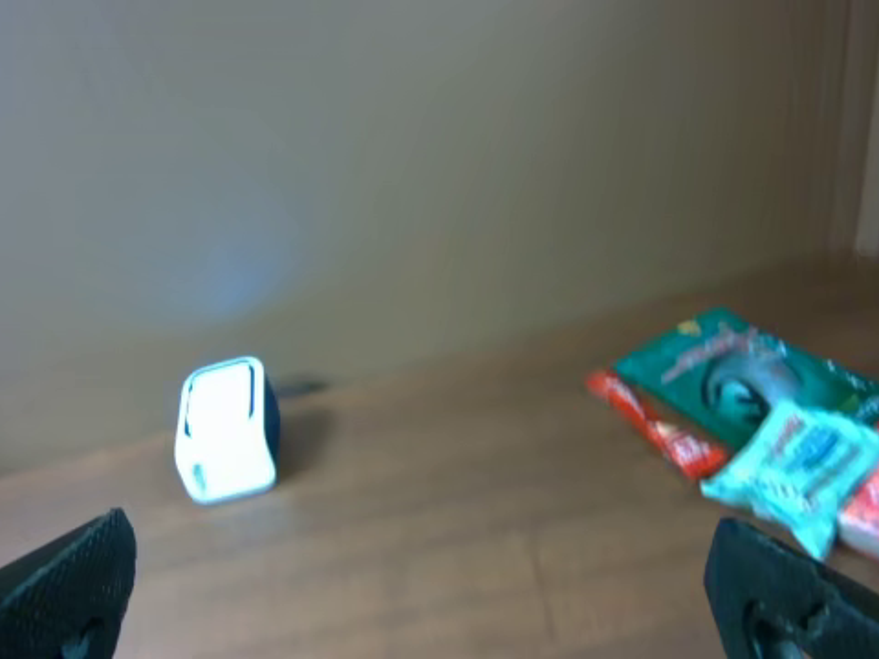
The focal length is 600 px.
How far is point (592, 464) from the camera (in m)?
0.504
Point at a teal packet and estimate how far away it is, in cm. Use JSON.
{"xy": [812, 454], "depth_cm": 41.6}
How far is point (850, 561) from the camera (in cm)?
37.4
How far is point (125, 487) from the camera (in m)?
0.639
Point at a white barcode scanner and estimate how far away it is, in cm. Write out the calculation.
Position in the image: (229, 414)
Edge pixels: (212, 364), (239, 497)
Span in pixels = √((239 − 212)² + (497 − 364)²) = 136 px
Physical span ≈ 14.2 cm
Depth = focal length × physical span / span in pixels = 600 × 14.2 / 136 = 62.6 cm
